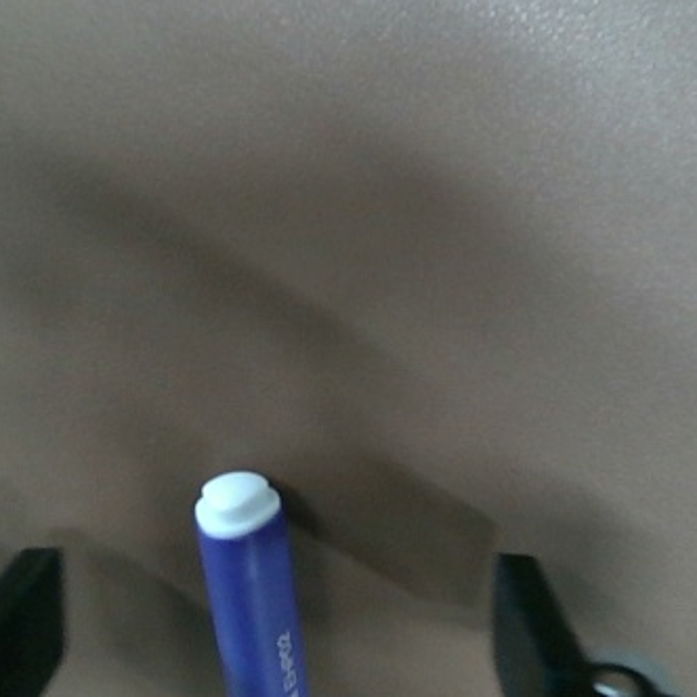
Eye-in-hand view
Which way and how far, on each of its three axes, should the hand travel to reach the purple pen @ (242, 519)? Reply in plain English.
Roughly 4 mm to the left, 24 mm up and 28 mm back.
